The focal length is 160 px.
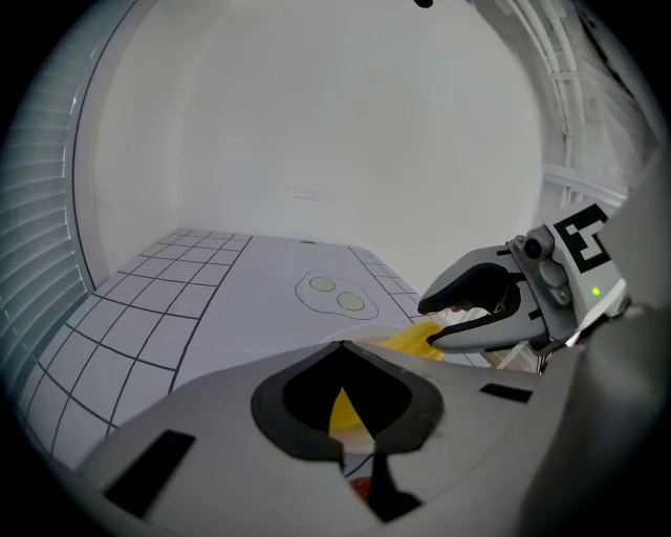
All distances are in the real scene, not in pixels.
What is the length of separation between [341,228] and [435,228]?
40.4 centimetres

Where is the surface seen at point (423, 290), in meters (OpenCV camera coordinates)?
(0.427, 0.112, 0.723)

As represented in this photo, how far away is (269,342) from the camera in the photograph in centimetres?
15.0

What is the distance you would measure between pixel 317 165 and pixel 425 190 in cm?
38.5

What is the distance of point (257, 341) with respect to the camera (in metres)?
0.146

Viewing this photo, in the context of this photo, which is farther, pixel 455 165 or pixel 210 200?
pixel 455 165

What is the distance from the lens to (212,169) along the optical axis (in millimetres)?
307

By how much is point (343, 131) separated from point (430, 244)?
531 mm

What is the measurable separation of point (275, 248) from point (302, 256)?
7.5 centimetres

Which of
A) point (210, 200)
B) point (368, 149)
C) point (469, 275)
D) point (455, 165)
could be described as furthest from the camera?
point (455, 165)

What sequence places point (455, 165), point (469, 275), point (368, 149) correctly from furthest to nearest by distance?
point (455, 165) > point (368, 149) > point (469, 275)

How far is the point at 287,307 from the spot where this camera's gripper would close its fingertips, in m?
0.120

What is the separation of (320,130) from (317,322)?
1.493 ft

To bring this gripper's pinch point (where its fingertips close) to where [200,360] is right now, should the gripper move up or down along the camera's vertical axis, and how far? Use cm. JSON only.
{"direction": "down", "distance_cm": 3.1}

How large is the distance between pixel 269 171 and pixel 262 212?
0.363ft

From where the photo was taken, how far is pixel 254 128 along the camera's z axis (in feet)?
0.964

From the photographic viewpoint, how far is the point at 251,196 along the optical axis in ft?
1.216

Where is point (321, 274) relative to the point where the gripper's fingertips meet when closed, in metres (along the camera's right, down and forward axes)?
(-0.038, -0.040, 0.201)

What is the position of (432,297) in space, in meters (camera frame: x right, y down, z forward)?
(0.092, 0.029, 0.138)

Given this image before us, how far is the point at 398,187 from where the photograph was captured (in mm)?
465

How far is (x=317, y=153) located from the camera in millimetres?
366

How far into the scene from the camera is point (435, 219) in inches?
21.98

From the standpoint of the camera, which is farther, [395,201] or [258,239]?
[395,201]

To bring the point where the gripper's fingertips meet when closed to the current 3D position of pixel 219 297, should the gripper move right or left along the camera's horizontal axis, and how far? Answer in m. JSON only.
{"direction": "left", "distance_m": 0.165}

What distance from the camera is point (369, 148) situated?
39.0 centimetres

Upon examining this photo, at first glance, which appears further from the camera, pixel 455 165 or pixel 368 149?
pixel 455 165

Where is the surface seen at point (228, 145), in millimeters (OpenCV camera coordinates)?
(-274, -309, 293)
